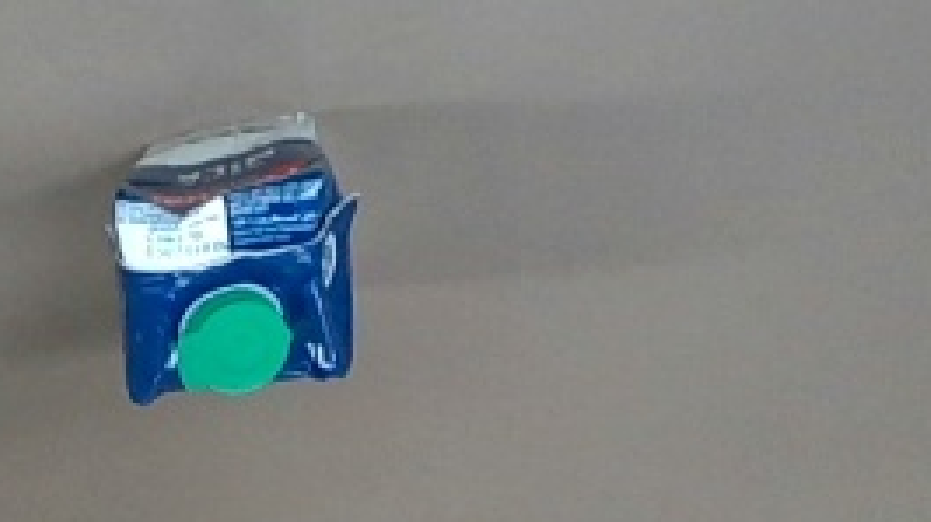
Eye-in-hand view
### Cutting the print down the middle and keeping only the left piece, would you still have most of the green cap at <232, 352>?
yes

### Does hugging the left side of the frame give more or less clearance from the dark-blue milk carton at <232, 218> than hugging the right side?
less

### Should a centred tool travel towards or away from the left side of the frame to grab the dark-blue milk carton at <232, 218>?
towards

